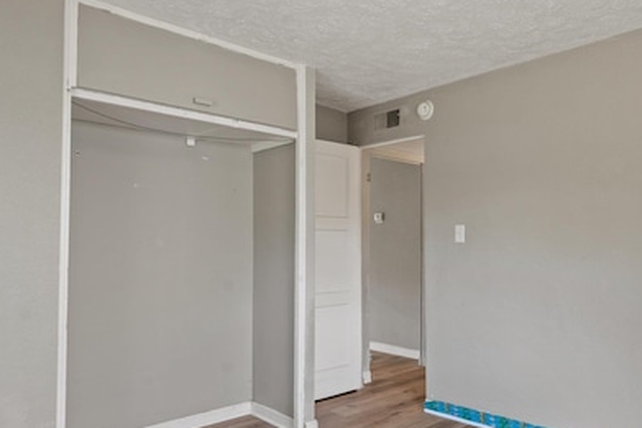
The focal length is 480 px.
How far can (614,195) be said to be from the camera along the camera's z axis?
2693mm

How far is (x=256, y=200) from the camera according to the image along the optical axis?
12.8ft

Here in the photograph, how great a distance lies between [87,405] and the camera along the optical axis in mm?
3169

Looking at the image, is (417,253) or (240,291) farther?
(417,253)

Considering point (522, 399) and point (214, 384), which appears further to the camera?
point (214, 384)

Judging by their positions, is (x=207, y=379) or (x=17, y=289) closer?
(x=17, y=289)

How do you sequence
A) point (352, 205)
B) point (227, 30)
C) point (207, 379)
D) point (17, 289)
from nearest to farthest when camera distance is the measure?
1. point (17, 289)
2. point (227, 30)
3. point (207, 379)
4. point (352, 205)

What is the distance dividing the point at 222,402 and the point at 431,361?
5.31 ft

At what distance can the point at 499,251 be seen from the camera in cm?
326

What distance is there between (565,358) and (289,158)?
7.61ft

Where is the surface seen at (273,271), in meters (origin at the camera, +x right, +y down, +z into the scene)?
(-0.33, 0.44, 3.69)

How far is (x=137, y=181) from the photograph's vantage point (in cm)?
346

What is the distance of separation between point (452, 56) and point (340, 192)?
153cm

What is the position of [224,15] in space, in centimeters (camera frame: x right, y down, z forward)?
(-50, -107, 284)

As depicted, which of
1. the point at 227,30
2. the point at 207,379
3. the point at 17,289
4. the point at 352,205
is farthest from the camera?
the point at 352,205

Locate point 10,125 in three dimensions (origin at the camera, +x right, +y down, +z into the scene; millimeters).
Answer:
(-1371, -386, 2480)

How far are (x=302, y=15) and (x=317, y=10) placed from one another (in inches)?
4.0

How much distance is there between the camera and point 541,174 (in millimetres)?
3080

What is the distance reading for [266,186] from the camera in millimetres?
3792

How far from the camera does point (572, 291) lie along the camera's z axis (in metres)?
2.84

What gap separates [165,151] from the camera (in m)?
3.58

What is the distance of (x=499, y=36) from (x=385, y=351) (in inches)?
161

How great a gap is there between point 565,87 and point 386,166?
10.3 feet
